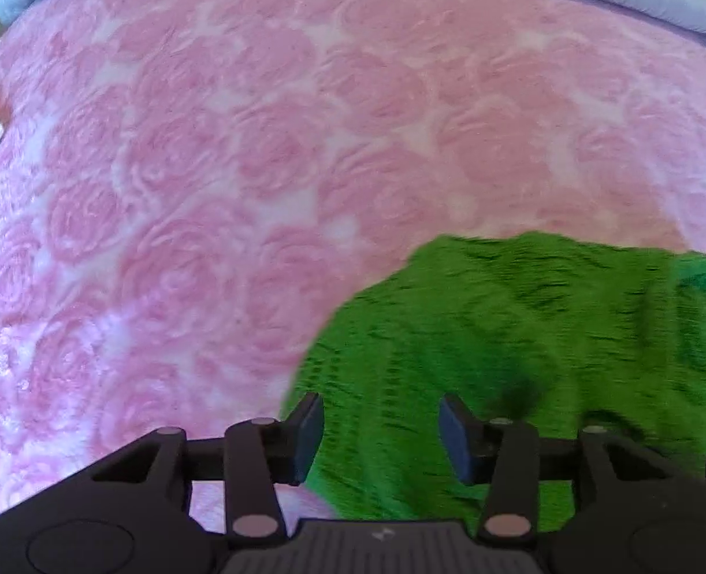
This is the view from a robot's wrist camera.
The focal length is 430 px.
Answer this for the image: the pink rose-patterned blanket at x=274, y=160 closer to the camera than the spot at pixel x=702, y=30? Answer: Yep
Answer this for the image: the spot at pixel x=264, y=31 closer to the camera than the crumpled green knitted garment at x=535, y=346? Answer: Nope
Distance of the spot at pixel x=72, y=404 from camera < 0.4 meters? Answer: Yep
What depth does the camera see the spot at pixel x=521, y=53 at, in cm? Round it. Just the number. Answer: 44
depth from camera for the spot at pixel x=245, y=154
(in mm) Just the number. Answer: 379
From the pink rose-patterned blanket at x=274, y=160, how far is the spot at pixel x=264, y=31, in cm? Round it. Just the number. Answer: 21
